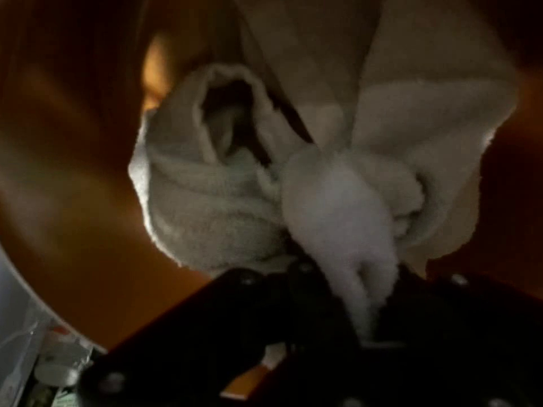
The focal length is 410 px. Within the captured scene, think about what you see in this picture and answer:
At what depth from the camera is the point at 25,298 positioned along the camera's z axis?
31.1 centimetres

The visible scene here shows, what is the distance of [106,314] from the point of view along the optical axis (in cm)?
17.8

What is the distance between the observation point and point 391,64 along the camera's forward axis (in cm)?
14.9

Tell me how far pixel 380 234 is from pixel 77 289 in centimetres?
12.3

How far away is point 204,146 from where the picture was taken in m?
0.151

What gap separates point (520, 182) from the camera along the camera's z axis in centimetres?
21.5

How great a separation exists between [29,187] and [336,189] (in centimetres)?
10.6

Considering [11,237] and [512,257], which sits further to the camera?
[512,257]

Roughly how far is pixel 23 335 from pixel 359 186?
0.296m

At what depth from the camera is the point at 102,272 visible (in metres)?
0.185

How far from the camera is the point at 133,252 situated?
0.687 feet

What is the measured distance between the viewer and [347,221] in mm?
130

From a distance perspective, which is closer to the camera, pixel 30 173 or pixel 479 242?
pixel 30 173

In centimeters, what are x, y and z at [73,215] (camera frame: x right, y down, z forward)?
(-8.5, 0.5, 17.5)

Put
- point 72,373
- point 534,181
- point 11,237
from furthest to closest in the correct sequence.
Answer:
point 72,373, point 534,181, point 11,237

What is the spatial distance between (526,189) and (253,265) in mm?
147

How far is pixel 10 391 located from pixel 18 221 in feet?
0.726

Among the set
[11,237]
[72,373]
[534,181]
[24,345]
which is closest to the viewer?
[11,237]

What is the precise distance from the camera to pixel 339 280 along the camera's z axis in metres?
0.122

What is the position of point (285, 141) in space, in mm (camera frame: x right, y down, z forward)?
(5, -24, 163)

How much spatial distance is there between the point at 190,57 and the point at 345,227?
137 millimetres

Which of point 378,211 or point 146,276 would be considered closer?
point 378,211

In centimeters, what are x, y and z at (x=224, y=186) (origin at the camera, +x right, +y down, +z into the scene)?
(-1.8, -0.6, 15.2)
